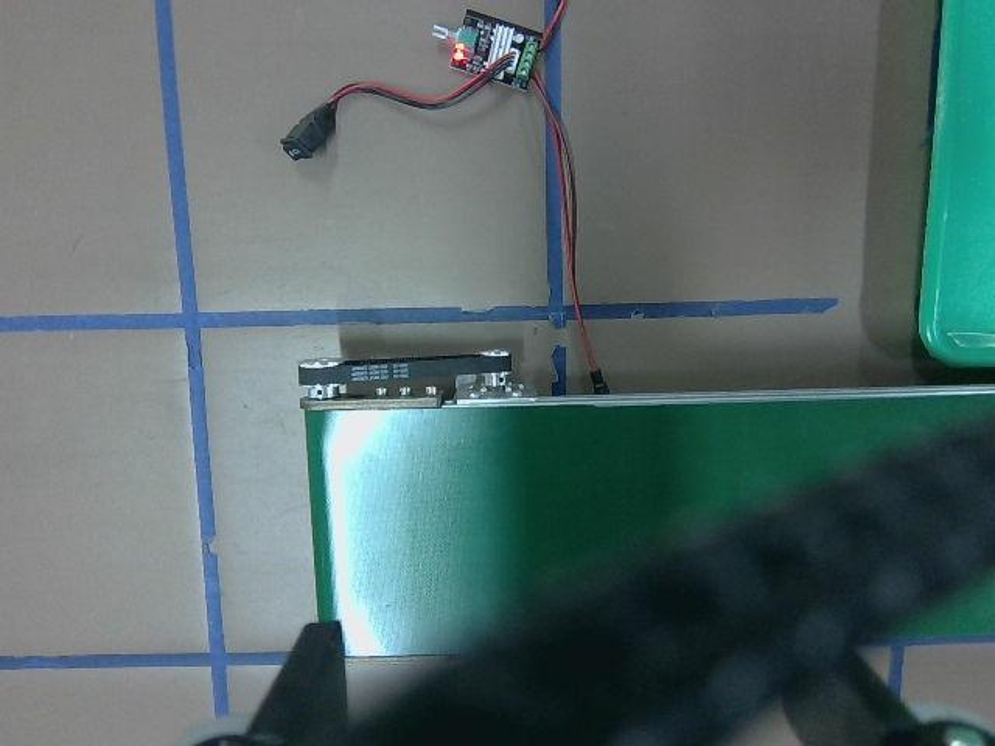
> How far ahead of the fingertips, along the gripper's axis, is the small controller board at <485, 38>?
31.1 cm
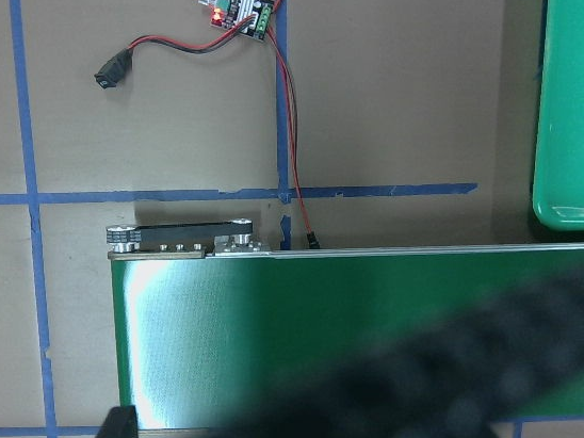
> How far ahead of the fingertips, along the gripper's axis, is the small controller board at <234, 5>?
31.0 cm
